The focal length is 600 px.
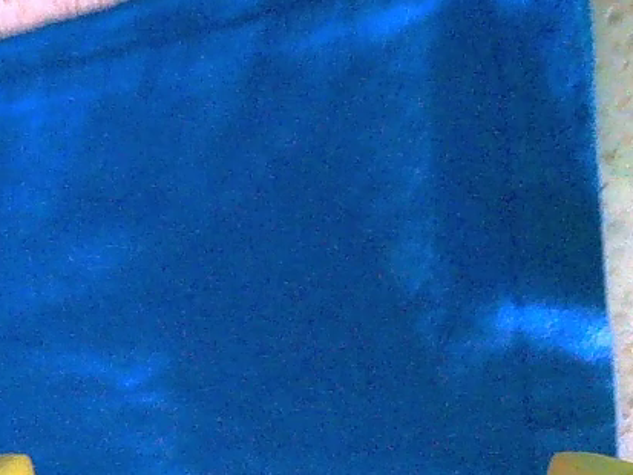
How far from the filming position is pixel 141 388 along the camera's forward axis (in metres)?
0.169

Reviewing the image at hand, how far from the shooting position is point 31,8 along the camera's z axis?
14.7 centimetres

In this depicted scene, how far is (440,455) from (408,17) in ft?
0.352

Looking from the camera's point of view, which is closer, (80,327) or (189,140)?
(189,140)

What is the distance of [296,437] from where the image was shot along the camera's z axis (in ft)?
0.532

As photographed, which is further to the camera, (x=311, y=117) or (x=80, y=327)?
(x=80, y=327)

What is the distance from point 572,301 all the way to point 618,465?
0.196 ft

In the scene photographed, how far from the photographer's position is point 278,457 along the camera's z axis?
0.165m

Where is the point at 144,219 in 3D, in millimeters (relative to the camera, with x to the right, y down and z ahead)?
(-45, -5, 155)

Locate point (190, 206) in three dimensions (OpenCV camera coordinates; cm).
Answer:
(-3.2, -0.8, 15.2)

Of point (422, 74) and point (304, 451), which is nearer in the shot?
point (422, 74)

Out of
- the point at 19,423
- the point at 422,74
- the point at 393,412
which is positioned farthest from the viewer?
the point at 19,423

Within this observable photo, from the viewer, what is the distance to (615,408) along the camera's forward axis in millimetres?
144

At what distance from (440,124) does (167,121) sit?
0.214 ft

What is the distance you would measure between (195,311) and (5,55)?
0.083 meters

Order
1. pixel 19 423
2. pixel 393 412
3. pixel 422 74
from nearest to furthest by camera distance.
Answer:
pixel 422 74
pixel 393 412
pixel 19 423

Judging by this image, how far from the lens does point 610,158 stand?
0.430 feet

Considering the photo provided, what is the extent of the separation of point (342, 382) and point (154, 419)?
0.190ft

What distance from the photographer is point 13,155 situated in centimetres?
15.8

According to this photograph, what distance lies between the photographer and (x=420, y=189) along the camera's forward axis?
140mm

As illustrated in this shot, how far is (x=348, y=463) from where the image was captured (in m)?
0.161

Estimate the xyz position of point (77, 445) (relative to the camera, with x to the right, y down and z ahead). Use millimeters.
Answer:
(-74, 64, 178)
